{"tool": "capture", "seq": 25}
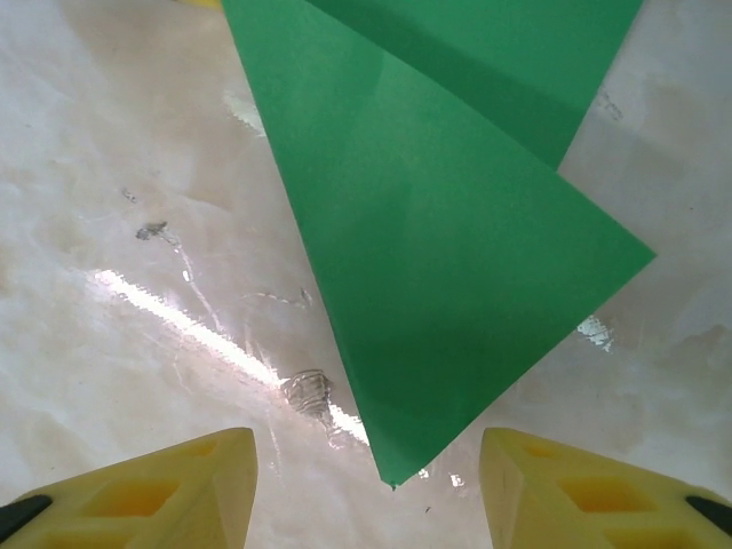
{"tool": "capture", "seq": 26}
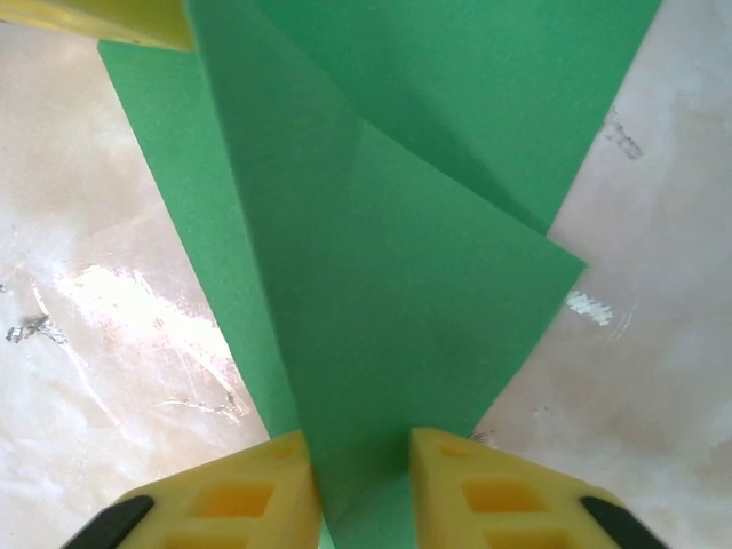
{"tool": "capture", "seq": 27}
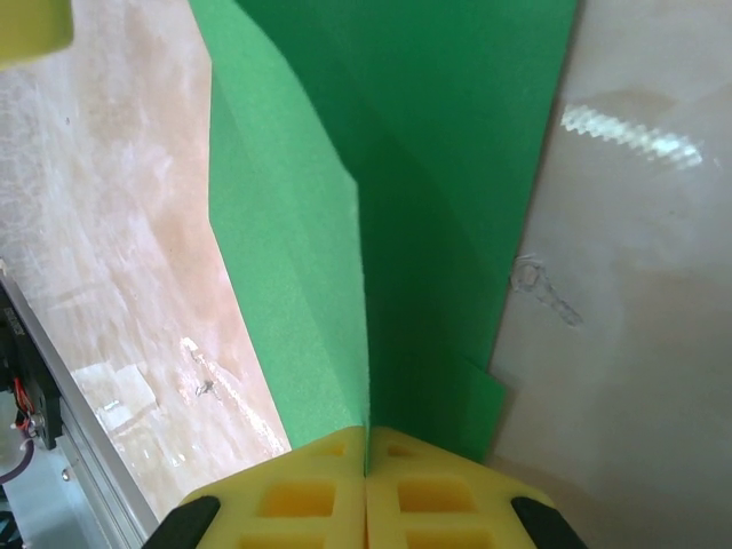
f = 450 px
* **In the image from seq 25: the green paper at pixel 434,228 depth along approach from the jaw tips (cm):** 4.5
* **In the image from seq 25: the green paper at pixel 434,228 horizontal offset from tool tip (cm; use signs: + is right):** 1.8
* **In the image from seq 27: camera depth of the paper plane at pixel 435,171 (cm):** 8.2
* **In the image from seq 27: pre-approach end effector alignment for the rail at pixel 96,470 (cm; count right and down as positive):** -18.4, 17.8
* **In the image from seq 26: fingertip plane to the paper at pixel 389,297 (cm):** 1.4
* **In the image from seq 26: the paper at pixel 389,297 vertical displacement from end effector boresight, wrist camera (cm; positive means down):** -2.8
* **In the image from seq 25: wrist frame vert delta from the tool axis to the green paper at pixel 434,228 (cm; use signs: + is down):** -3.2
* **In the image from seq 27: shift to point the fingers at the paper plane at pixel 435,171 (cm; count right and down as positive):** 1.2, -5.4
